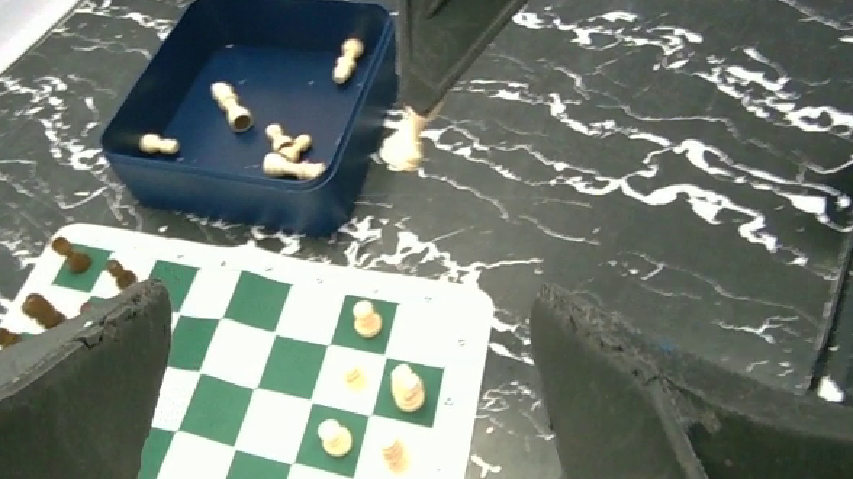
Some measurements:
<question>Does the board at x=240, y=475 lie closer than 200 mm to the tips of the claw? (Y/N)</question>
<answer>N.</answer>
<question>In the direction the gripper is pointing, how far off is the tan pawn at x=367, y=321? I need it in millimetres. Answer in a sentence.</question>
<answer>Ignoring sideways offset, the tan pawn at x=367, y=321 is ahead of the fingertips along the gripper's pointing direction by 118 mm.</answer>
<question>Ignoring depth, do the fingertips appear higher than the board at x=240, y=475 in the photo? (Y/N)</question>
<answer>Y.</answer>
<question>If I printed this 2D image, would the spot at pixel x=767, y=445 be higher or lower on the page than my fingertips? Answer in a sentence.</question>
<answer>The spot at pixel x=767, y=445 is lower in the 2D image.</answer>
